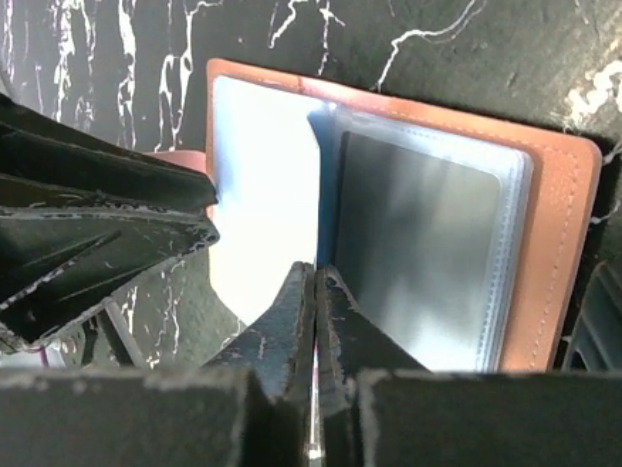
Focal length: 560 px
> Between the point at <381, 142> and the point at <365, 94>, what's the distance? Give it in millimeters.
16
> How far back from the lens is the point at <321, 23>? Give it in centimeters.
17.4
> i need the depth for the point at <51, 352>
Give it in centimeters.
49.9
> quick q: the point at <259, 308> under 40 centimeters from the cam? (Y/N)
Y
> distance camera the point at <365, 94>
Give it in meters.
0.161
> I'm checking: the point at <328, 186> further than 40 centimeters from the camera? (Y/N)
N
